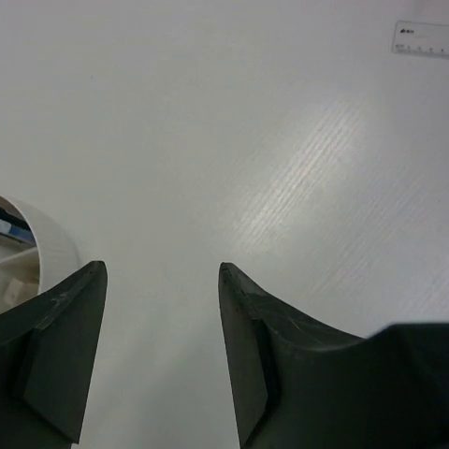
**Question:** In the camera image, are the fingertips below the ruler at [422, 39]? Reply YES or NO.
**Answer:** YES

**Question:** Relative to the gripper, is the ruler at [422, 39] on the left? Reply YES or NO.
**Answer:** NO

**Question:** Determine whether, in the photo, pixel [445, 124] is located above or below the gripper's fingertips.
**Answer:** above

